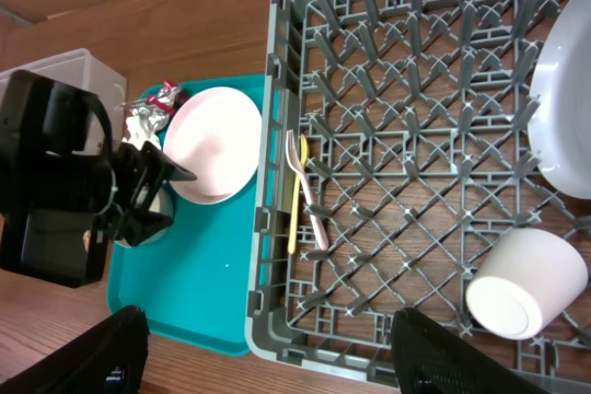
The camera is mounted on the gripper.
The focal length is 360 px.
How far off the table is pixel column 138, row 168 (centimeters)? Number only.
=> 17.0
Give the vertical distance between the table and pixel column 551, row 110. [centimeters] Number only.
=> 7.4
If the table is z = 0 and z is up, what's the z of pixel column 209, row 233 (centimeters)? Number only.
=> 0.0
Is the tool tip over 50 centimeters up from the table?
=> No.
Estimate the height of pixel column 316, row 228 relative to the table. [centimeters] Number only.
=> 3.1
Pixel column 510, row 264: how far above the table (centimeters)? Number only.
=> 10.0
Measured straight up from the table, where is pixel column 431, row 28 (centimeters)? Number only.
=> 2.2
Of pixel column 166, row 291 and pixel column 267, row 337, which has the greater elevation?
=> pixel column 267, row 337
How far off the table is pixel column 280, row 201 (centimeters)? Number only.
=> 5.4
